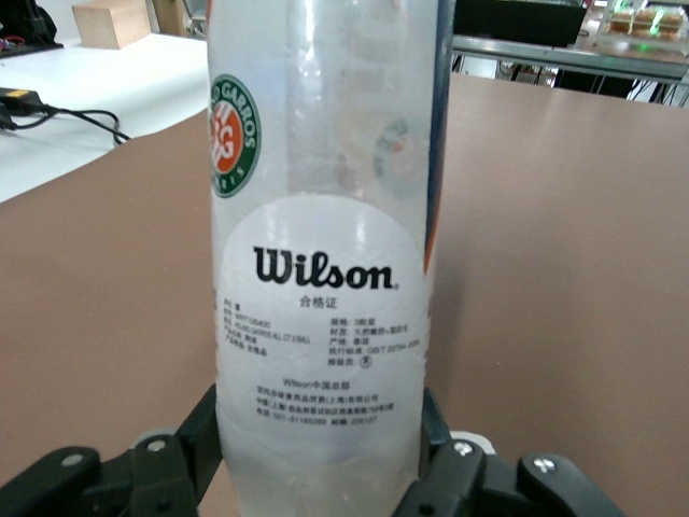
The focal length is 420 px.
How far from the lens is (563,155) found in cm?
67.2

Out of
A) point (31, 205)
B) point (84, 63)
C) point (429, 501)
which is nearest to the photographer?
point (429, 501)

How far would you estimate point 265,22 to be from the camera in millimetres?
89

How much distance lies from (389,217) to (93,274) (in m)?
0.362

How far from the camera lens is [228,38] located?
9.3cm

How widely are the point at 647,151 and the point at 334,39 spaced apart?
0.828 metres

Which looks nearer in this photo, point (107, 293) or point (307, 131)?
point (307, 131)

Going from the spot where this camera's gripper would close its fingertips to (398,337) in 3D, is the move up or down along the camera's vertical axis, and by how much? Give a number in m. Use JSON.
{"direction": "up", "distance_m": 0.044}

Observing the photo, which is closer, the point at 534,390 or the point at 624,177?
the point at 534,390

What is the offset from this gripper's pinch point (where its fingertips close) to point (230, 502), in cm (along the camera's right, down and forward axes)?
(-5.4, 6.9, 6.4)

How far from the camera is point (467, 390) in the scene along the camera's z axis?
0.978 ft

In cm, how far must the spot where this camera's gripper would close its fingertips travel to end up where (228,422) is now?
5.6

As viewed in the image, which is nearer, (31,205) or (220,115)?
(220,115)

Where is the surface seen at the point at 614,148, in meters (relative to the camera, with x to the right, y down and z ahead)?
(0.460, -0.199, 0.714)

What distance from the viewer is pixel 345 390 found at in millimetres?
102

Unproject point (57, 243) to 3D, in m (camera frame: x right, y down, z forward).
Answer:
(-0.281, -0.019, 0.401)

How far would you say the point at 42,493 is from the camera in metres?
0.093

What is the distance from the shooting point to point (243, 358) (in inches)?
4.16

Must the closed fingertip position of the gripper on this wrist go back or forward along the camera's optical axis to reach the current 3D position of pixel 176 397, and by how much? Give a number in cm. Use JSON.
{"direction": "forward", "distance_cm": 11.3}

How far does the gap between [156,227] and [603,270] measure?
46.3 centimetres

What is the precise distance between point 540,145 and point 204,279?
60.0cm

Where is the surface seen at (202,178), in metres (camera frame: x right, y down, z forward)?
(-0.183, -0.108, 0.528)

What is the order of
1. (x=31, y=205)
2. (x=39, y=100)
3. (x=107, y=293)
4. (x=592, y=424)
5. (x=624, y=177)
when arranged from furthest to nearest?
1. (x=39, y=100)
2. (x=624, y=177)
3. (x=31, y=205)
4. (x=107, y=293)
5. (x=592, y=424)

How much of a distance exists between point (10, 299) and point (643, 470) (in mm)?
477

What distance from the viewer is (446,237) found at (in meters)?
0.455

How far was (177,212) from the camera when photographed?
459 millimetres

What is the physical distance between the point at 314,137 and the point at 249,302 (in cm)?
4.2
